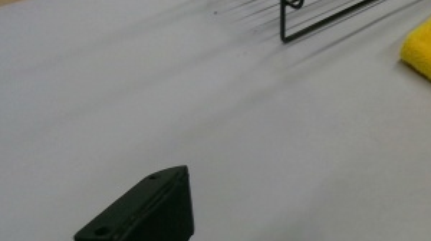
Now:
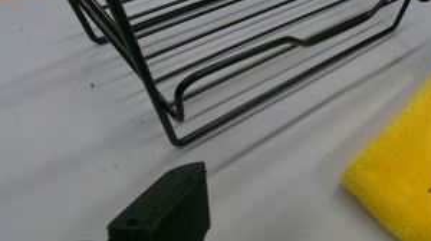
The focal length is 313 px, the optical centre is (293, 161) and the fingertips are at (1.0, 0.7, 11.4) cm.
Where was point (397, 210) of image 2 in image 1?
out of view
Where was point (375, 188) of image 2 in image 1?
[426, 50]
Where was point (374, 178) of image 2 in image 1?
[424, 45]
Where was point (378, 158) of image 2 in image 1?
[426, 34]
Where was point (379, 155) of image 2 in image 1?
[426, 33]
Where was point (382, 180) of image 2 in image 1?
[430, 46]
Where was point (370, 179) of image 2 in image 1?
[422, 45]
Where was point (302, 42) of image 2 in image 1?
out of view
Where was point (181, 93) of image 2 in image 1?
out of view
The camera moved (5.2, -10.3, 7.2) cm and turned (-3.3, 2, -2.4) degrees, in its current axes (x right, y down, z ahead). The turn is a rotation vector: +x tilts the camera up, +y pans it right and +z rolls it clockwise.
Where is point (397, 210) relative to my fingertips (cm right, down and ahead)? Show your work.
Match in image 1: out of view, so can't triangulate
Depth ≈ 14.9 cm
Right of the camera = (x - centre x) × depth / focal length = (397 - 293) × 14.9 / 313 = 5.0 cm
Down from the camera = (y - centre y) × depth / focal length = (210 - 161) × 14.9 / 313 = 2.3 cm
Offset = (right, down, depth) - fingertips = (5.0, 2.3, 14.9) - (1.0, 0.7, 11.4) = (4.0, 1.6, 3.5) cm
Would the fingertips close on that exact spot? no
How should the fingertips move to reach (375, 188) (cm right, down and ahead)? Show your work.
Match in image 1: (426, 50)
Lens distortion: small
Corrected for the turn = (426, 50) rotated by (3.3, -2, 2.4) degrees = (421, 37)
Shift in y = 37 - 188 = -151 px
Pixels from centre = 37 - 161 = -124 px
Depth = (focal length × move down - pixels from centre × move ahead) / shift = (313 × (-10.3) - (-124) × 7.2) / (-151) = (-3223.9 - (-892.8)) / (-151) = -2331.1 / (-151) = 15.4 cm
Right of the camera = (x - centre x) × depth / focal length = (375 - 293) × 15.4 / 313 = 4.0 cm
Down from the camera = (y - centre y) × depth / focal length = (188 - 161) × 15.4 / 313 = 1.3 cm
Offset = (right, down, depth) - fingertips = (4.0, 1.3, 15.4) - (1.0, 0.7, 11.4) = (3.0, 0.6, 4.0) cm
Would the fingertips close on that exact spot? no
